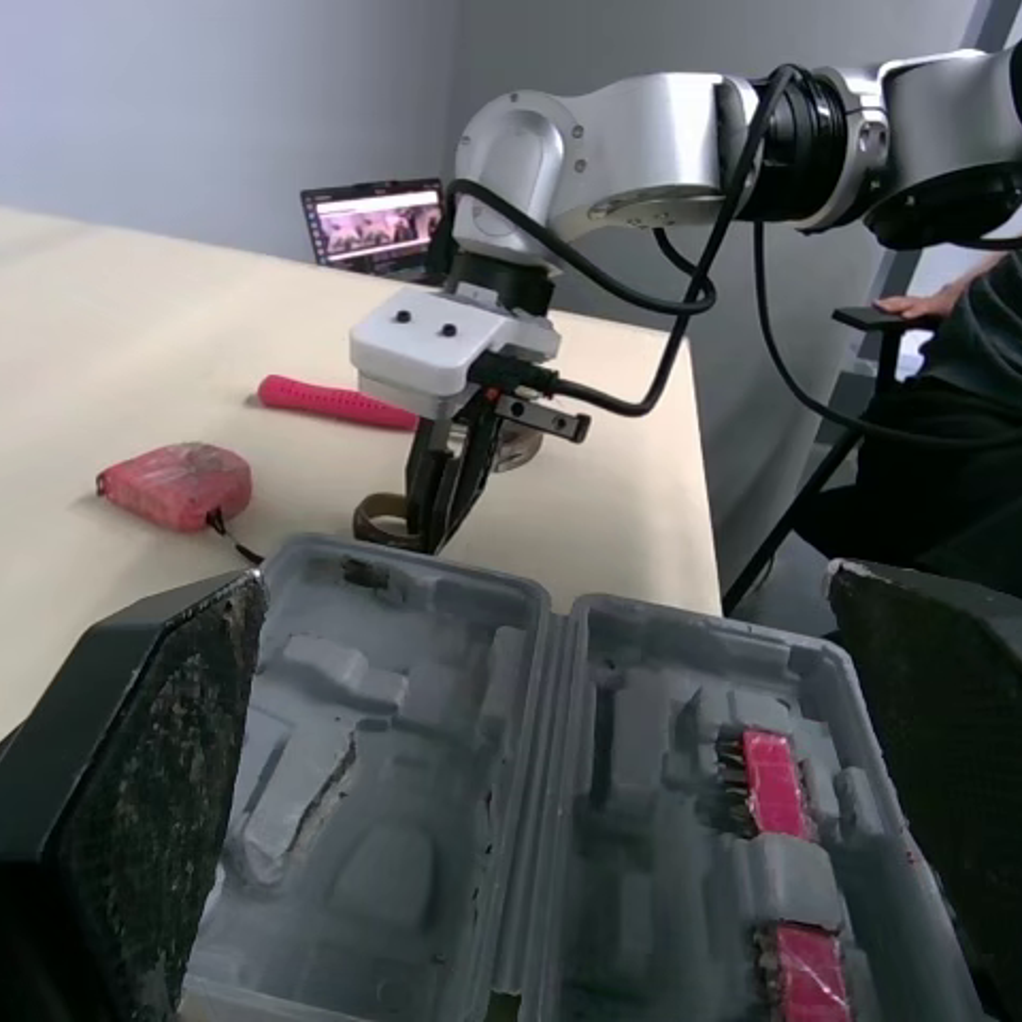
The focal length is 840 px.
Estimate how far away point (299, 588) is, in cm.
33.6
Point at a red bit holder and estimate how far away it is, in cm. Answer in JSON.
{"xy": [756, 765], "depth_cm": 27.4}
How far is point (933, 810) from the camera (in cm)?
8.1
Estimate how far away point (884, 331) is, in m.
1.150
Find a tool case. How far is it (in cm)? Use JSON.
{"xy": [486, 803], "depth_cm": 25.6}
